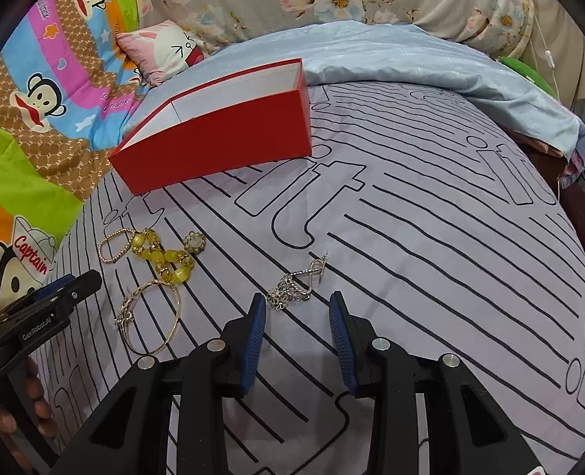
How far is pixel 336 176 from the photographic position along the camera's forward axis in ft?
0.612

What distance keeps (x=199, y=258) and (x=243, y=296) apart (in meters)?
0.051

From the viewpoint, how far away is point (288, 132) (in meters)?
0.191

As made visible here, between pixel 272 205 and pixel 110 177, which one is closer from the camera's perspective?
pixel 272 205

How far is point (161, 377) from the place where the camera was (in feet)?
0.204

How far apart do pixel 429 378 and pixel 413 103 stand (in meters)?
0.319

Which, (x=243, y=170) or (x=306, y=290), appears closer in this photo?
(x=306, y=290)

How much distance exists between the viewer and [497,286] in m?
0.102

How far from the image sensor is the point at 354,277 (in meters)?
0.133

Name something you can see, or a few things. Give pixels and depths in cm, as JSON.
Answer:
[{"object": "small round brooch", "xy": [194, 242], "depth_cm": 17.0}]

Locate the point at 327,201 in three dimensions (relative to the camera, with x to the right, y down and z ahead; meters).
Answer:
(0.026, -0.027, 0.172)

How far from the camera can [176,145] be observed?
7.76 inches

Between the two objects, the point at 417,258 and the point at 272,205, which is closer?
the point at 417,258

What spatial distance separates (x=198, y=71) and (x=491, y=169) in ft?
2.570

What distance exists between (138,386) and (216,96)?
0.384 m

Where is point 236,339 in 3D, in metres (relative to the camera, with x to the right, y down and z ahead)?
(-0.021, 0.038, 0.081)

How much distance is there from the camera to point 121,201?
255 millimetres

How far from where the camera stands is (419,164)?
17.6 centimetres
